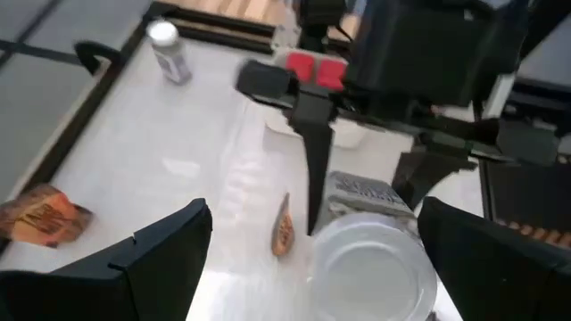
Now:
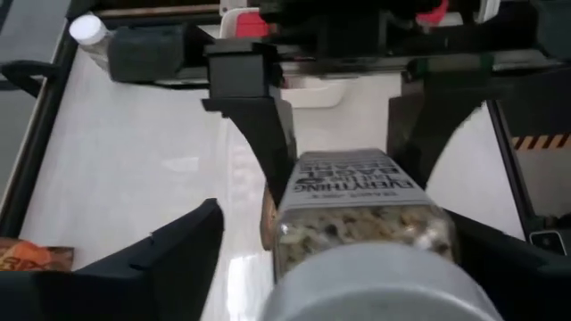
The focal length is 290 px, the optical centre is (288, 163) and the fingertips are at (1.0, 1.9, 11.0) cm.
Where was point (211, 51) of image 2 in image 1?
[303, 89]
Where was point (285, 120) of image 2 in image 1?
[331, 144]
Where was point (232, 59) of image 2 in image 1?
[314, 98]
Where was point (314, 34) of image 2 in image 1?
[367, 98]
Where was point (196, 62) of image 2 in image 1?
[290, 93]
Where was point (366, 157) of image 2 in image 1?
[377, 184]
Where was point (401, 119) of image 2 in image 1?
[407, 167]
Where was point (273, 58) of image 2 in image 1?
[338, 105]
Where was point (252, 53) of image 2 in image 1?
[328, 99]
